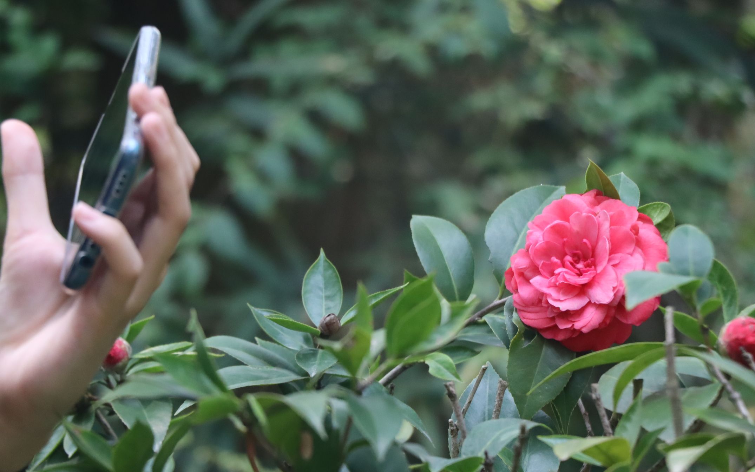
Q: What depth does the camera see the red camellia flower at [584, 270] at, in millimetres? Leave out the unit.
A: 497
Q: how far away is the green leaf at [602, 359] from the camera in this shot
[millimetres] Leave out the unit.
A: 461
Q: what's the real distance the green leaf at [602, 359] to the red camellia flower at [584, 270]
[millimetres] Leave out the unit.
A: 58
Q: Checking: how far is the point at [148, 59] from my camera right now, in millimetres? Leave out the unit.
A: 499
Q: the point at [161, 131] further than 1000 mm from cam
(Y/N)
A: N
Q: The point at [569, 216] closer than 300 mm to the lens? (Y/N)
A: N
Q: distance camera the point at [602, 273]
[millimetres] Leave out the unit.
A: 491
